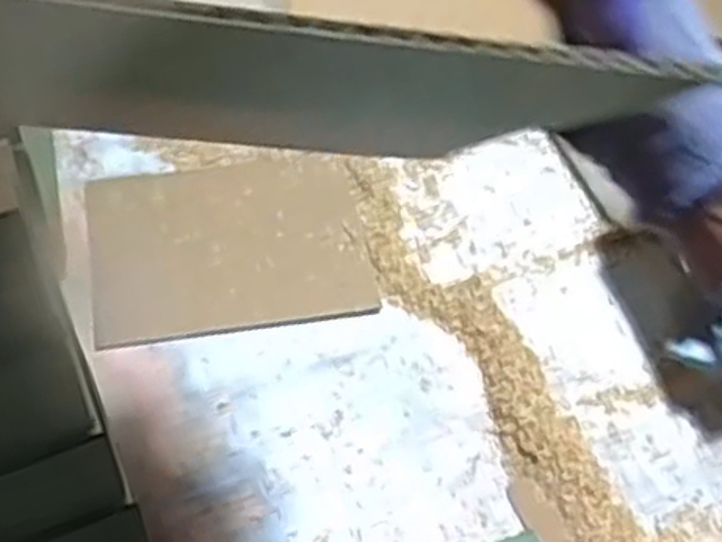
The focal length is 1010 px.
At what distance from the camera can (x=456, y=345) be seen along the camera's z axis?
2.806 ft

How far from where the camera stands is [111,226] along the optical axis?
90.3cm

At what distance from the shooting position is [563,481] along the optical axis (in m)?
0.771

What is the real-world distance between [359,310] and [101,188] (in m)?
0.271

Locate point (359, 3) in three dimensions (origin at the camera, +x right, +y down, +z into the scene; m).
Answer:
(0.000, -0.082, 0.309)

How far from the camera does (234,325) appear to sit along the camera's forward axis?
854 millimetres

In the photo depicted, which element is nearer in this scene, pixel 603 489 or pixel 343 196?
pixel 603 489

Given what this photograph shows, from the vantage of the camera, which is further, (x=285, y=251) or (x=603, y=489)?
(x=285, y=251)

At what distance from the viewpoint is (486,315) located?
34.31 inches

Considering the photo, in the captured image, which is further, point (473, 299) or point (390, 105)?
point (473, 299)

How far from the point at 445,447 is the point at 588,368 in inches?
5.80

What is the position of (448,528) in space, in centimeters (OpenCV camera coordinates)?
(6.6, 19.5, 76.2)

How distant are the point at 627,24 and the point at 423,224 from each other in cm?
62.2

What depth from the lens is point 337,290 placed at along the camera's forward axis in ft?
2.884

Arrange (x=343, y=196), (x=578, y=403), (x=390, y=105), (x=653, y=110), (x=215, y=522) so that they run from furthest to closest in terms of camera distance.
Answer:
1. (x=343, y=196)
2. (x=578, y=403)
3. (x=215, y=522)
4. (x=390, y=105)
5. (x=653, y=110)

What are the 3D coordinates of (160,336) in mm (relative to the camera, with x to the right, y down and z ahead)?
(-168, 55, 844)

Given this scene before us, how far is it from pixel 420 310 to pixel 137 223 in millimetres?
266

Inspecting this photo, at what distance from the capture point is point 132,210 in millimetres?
916

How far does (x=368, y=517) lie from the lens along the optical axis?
75.9 centimetres

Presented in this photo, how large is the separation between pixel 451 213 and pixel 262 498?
0.332m

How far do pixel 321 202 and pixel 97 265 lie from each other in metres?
0.208

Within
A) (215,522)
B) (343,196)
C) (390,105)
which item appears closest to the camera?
(390,105)

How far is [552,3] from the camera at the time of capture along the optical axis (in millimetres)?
324
